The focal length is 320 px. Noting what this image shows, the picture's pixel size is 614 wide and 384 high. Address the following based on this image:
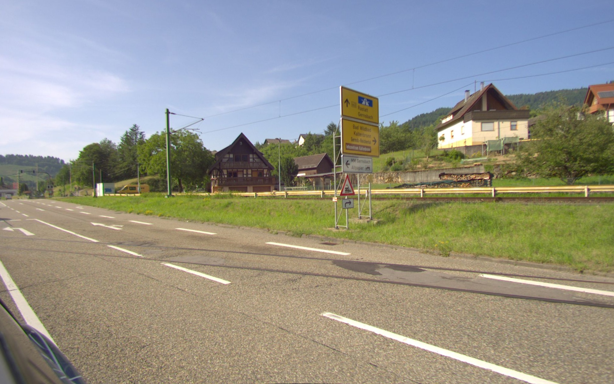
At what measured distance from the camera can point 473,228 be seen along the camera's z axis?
905 centimetres

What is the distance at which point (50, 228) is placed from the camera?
1429cm

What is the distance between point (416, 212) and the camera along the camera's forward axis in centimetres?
1155

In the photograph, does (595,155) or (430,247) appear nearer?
(430,247)

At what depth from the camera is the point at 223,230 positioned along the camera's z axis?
43.0 ft

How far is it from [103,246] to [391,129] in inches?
2499

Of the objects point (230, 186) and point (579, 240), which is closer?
point (579, 240)

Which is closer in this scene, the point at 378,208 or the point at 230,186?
the point at 378,208

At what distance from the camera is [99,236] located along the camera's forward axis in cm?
1173

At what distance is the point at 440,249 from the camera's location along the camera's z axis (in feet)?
25.6

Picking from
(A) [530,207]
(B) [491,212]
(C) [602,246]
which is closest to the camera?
(C) [602,246]

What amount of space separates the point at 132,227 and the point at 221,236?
5.74m

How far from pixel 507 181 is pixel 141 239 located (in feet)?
121

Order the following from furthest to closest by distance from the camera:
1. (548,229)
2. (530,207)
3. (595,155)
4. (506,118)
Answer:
(506,118), (595,155), (530,207), (548,229)

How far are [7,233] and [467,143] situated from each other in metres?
55.9

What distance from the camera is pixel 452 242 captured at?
8088 millimetres

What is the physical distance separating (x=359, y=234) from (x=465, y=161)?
3691cm

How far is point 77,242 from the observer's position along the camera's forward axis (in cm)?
1008

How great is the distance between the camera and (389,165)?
47.1 m

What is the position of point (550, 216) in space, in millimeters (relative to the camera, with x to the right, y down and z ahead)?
(7120, 712, 9134)

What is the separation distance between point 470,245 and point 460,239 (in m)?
0.57

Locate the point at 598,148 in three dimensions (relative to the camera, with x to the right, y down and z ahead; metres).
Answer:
(20.22, -2.85, 21.79)

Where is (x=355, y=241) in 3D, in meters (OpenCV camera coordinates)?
(1.56, 1.45, 9.40)
